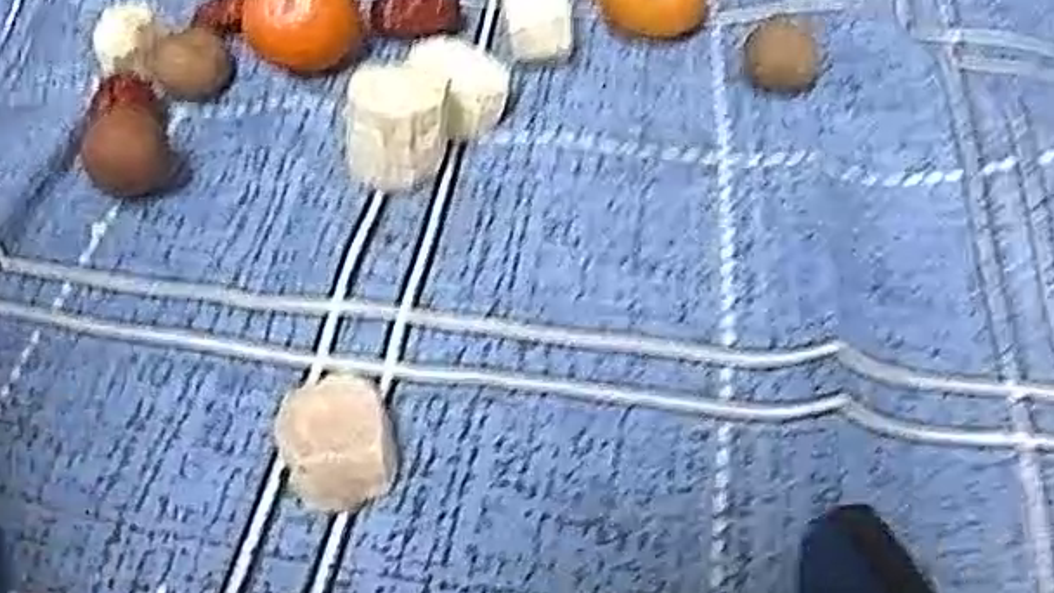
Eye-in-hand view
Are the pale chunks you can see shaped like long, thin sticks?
No, they're short and stubby.
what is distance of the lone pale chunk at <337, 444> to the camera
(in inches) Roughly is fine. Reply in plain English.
About 8 inches.
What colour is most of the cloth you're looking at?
Most of the cloth is blue.
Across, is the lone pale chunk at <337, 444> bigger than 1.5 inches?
no
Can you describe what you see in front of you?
I see a scattering of pale chunks, brown round items, dark red pieces and orange fruit-like things on a striped cloth, with a dark tip poking in at the bottom edge.
